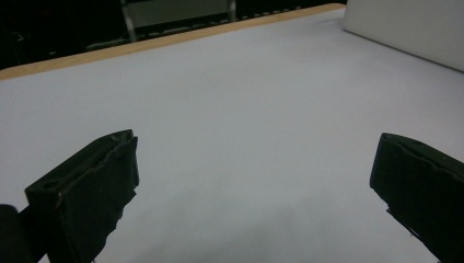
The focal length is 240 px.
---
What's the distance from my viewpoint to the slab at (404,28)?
362 millimetres
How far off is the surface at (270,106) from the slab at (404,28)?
272 millimetres
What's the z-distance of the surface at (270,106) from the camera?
272 millimetres
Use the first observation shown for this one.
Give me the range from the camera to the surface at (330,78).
319 millimetres
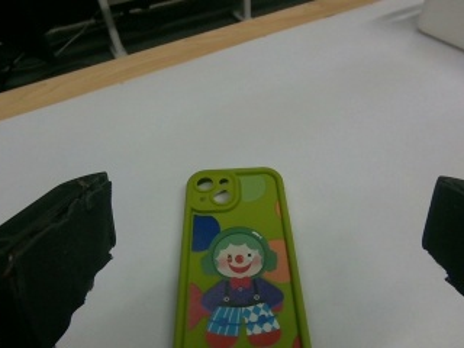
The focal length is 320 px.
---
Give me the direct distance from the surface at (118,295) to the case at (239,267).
81 millimetres
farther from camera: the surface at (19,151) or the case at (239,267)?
the surface at (19,151)
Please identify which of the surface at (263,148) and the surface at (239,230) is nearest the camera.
the surface at (239,230)
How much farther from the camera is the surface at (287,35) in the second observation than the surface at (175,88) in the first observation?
123 millimetres
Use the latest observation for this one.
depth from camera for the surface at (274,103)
328 millimetres
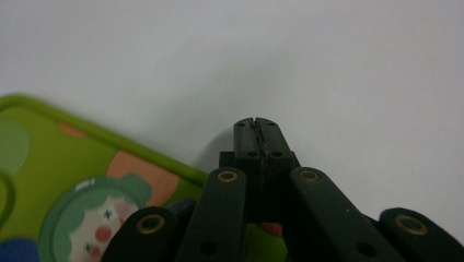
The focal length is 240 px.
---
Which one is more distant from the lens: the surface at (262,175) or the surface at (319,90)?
the surface at (319,90)
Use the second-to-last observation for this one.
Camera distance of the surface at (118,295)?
204 millimetres
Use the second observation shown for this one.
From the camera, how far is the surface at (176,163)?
278 millimetres
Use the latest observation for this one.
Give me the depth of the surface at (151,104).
120 millimetres
